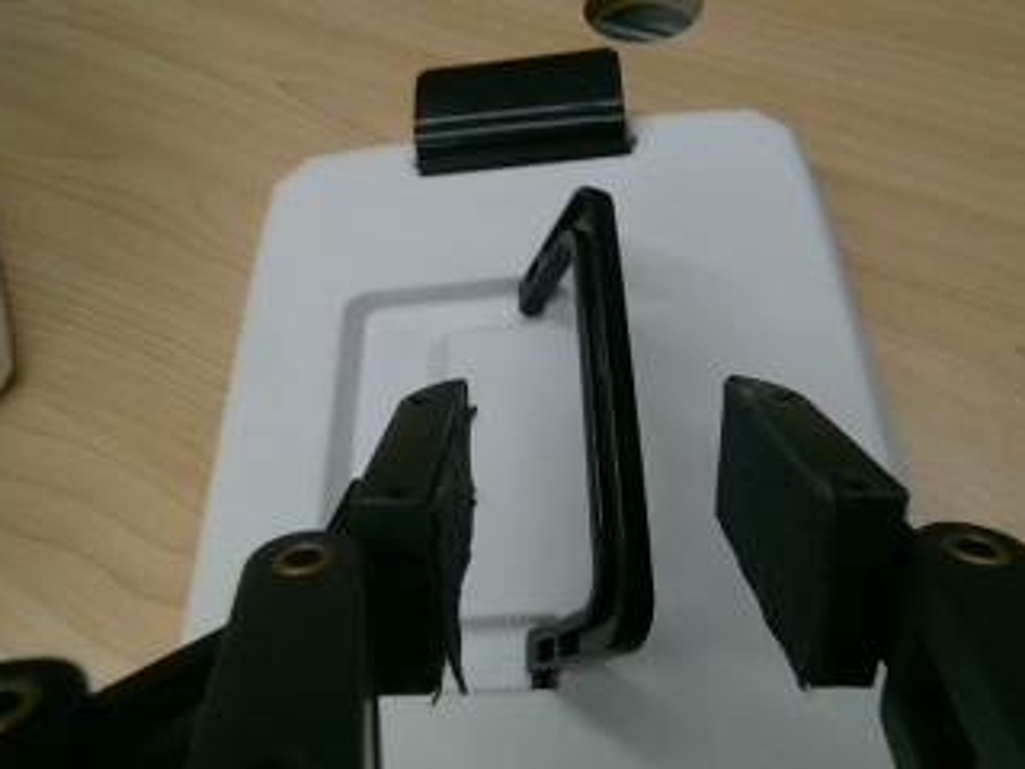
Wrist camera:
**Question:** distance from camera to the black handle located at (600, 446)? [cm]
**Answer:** 13.4 cm

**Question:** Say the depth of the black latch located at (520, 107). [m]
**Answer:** 0.214 m

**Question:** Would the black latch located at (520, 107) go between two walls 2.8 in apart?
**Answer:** yes

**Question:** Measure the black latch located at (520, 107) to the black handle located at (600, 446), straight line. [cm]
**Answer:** 12.7 cm

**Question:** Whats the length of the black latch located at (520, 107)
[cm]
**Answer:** 6.4 cm

